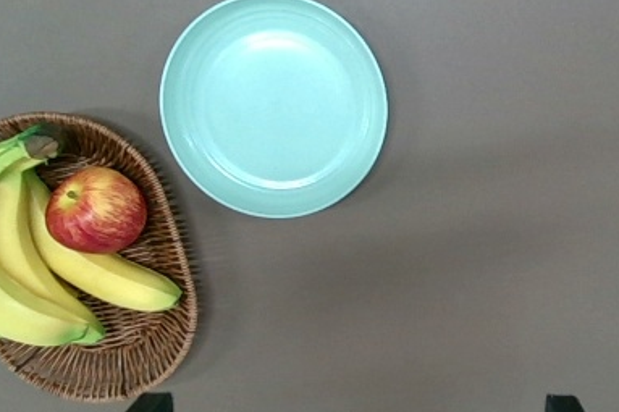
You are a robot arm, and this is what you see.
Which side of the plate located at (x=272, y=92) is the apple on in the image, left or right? Left
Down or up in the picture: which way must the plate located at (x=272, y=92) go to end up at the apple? Down
